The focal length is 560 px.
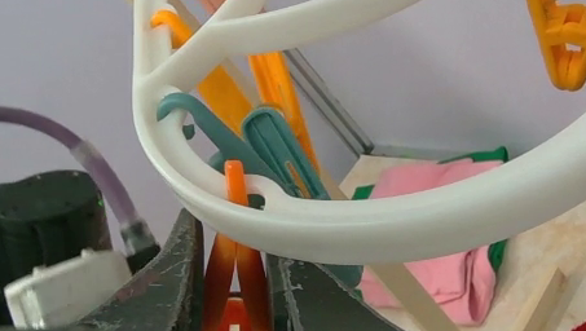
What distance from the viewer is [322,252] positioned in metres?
0.106

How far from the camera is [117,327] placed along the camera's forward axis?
0.073 metres

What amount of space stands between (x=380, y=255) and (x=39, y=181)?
0.253 m

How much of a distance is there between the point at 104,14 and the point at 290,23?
2.419 feet

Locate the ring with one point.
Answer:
(435, 203)

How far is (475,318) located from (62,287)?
0.495 m

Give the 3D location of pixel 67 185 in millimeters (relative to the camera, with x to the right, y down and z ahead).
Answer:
(-123, 11, 299)

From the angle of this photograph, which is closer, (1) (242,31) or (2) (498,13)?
(1) (242,31)

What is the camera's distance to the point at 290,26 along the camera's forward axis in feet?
0.430

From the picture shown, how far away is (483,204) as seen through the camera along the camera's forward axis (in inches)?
3.94

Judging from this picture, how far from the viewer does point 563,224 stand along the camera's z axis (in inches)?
24.75

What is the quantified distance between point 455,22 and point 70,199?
0.516m

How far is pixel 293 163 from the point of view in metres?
0.137

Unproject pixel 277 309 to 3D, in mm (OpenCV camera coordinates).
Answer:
(-2, 22, 86)

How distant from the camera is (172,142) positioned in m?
0.123

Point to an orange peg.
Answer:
(234, 313)

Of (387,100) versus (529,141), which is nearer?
(529,141)

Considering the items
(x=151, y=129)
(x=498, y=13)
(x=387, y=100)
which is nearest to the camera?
(x=151, y=129)

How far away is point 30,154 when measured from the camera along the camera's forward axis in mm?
753
